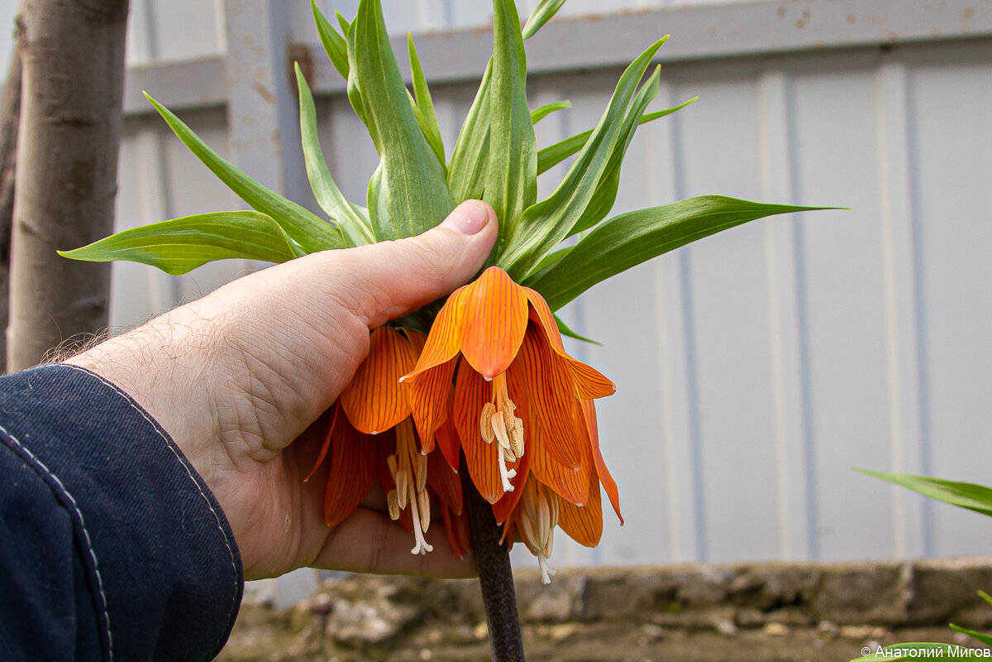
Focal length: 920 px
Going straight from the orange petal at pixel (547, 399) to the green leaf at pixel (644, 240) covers 5.4 cm.
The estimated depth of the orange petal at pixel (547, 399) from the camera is 25.1 cm.
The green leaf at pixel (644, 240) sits 26.4 cm from the camera.
